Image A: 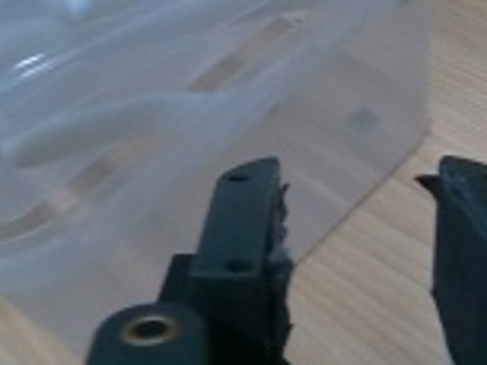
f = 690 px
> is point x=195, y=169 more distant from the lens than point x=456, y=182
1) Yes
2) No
1) Yes
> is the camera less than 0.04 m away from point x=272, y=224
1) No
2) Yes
1) No
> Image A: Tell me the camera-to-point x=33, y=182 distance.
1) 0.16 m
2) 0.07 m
1) 0.16 m
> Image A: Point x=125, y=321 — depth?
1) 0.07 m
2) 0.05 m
1) 0.07 m
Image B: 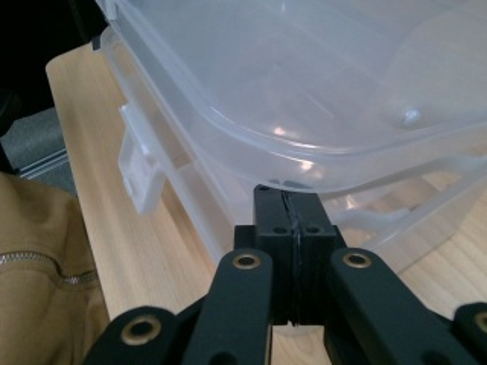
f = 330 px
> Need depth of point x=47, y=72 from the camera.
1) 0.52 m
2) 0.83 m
1) 0.52 m
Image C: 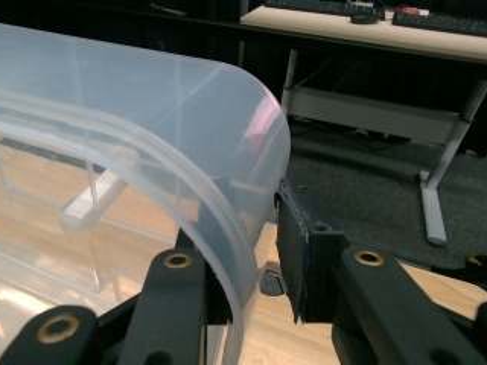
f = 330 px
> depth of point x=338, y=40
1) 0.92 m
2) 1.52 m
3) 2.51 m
1) 0.92 m
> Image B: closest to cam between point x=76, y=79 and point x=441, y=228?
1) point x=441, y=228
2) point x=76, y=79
1) point x=441, y=228
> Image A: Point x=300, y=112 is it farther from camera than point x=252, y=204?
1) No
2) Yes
2) Yes
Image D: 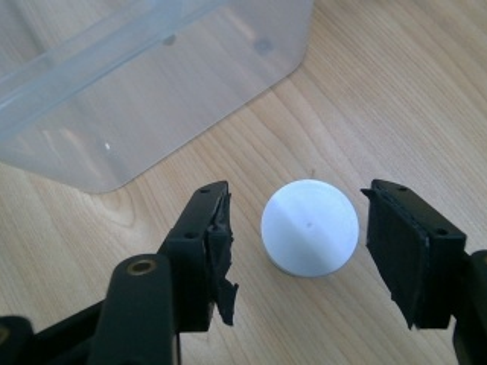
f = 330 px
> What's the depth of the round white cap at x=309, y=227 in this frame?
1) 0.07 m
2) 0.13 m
2) 0.13 m
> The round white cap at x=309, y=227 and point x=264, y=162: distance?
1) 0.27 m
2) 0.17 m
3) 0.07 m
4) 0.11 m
3) 0.07 m
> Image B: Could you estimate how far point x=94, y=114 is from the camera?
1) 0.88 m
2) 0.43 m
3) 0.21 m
2) 0.43 m
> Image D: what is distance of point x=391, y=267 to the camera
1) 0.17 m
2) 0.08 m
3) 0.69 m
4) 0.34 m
2) 0.08 m
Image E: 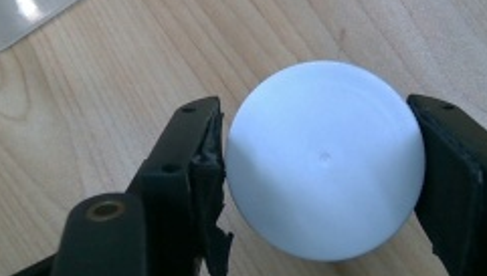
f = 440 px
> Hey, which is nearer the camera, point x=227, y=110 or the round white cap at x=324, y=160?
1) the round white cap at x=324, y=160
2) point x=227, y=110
1) the round white cap at x=324, y=160
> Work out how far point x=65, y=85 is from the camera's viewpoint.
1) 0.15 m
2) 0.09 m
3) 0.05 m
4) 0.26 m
1) 0.15 m
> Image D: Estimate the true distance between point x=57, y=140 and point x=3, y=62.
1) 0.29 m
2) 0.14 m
2) 0.14 m
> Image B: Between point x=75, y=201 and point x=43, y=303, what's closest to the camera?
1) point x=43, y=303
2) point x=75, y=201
1) point x=43, y=303
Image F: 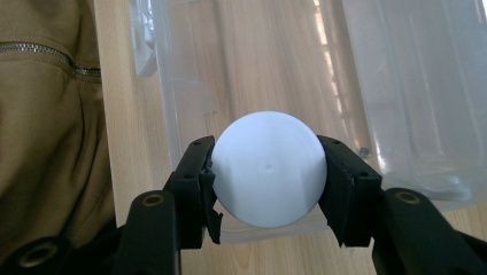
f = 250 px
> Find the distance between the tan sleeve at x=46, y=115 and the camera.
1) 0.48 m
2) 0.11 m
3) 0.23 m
3) 0.23 m
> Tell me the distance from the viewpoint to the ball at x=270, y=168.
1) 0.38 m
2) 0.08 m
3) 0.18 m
2) 0.08 m
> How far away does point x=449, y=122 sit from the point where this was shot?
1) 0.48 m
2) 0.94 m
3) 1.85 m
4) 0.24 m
4) 0.24 m
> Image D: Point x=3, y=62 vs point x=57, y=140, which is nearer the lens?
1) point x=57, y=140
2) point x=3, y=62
1) point x=57, y=140
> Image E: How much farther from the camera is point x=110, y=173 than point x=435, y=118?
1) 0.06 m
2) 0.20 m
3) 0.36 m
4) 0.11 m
1) 0.06 m
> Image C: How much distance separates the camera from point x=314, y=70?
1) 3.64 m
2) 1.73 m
2) 1.73 m
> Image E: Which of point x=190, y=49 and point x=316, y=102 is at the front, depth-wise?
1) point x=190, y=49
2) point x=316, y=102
2) point x=316, y=102
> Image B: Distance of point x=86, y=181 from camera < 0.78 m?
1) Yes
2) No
1) Yes
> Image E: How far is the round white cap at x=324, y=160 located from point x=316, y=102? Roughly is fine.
0.01 m
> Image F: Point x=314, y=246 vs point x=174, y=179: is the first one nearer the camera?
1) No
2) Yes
1) No
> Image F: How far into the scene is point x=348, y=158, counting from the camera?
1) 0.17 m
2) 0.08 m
2) 0.08 m
